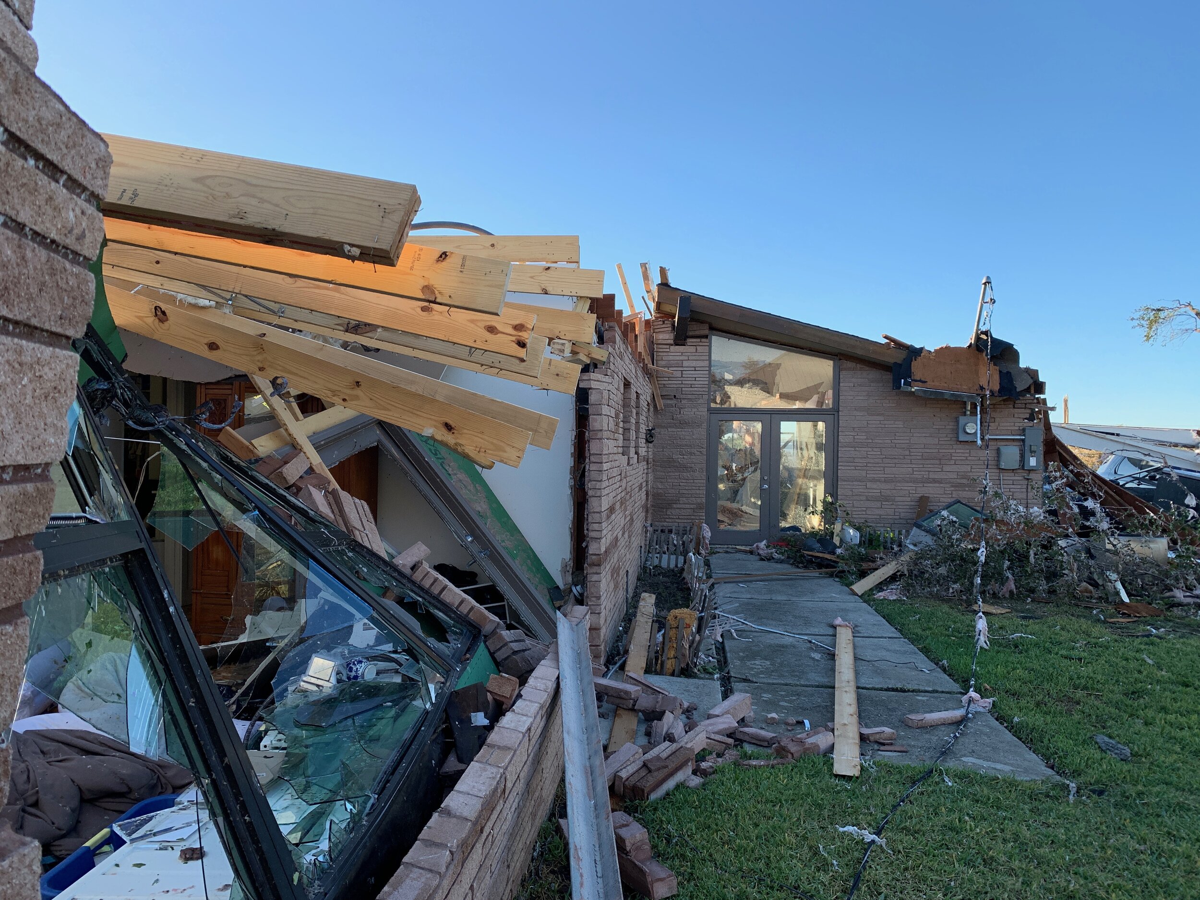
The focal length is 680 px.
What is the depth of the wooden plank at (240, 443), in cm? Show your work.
Endpoints: (221, 430), (256, 457)
Actual size ≈ 25.1 cm
Size in pixels = sqrt((256 - 221)^2 + (457 - 430)^2) = 44 px
Depth = focal length * actual size / size in pixels = 680 * 25.1 / 44 = 387.9 cm
